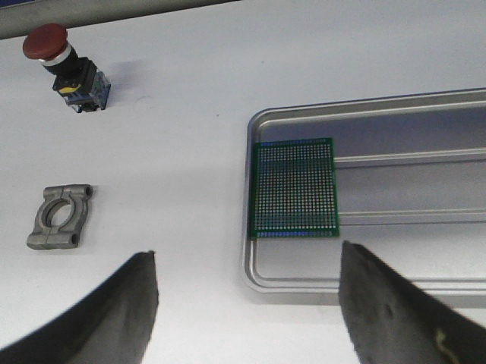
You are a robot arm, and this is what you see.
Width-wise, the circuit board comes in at 2.4 inches.
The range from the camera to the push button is 12.4 inches.
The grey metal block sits 12.0 inches from the camera.
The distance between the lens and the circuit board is 10.7 inches.
